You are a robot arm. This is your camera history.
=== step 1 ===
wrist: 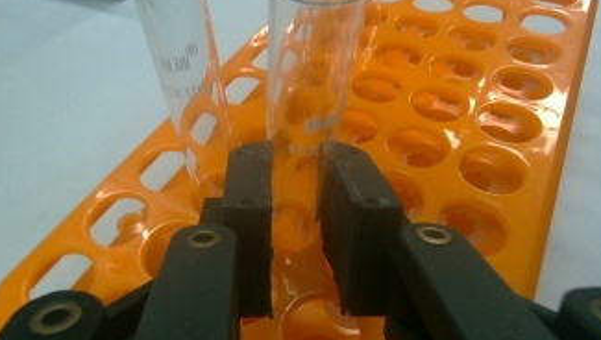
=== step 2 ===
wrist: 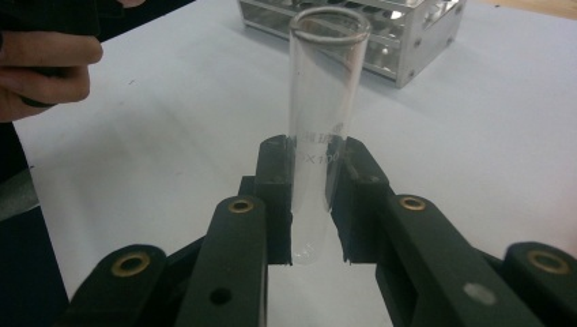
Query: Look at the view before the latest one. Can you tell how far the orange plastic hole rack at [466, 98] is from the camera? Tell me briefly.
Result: Roughly 0.144 m.
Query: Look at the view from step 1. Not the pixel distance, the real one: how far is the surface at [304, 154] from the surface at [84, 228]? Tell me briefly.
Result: About 0.075 m, straight-line.
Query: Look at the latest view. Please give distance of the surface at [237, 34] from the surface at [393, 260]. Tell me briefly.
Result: Approximately 0.386 m.
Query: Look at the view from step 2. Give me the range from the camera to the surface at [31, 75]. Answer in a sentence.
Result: Its depth is about 0.175 m.
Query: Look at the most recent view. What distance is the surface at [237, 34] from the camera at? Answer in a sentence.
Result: It's about 0.392 m away.
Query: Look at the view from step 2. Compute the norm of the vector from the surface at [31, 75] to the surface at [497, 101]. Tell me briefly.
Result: Estimated: 0.335 m.
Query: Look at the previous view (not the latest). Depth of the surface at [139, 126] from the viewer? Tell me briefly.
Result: Depth: 0.211 m.
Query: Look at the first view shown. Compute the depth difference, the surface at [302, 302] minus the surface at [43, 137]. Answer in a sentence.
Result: My estimate is -0.119 m.
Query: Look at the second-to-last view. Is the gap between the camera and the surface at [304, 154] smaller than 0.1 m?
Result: Yep.
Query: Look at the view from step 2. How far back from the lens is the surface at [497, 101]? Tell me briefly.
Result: 0.245 m, roughly.
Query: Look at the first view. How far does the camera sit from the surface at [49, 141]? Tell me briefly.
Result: About 0.206 m.
